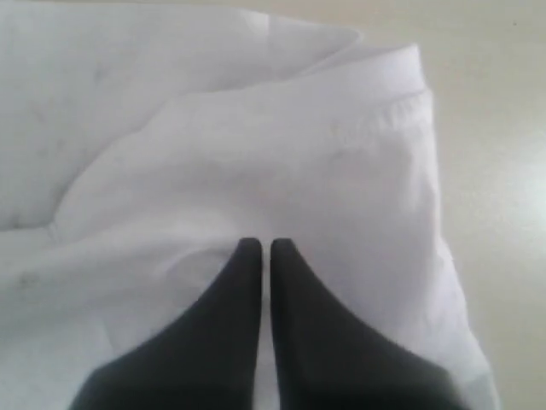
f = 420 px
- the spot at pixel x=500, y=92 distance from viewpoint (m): 0.259
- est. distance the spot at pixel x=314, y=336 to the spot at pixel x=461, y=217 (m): 0.192
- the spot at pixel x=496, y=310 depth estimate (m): 0.245
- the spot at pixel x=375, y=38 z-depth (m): 0.219
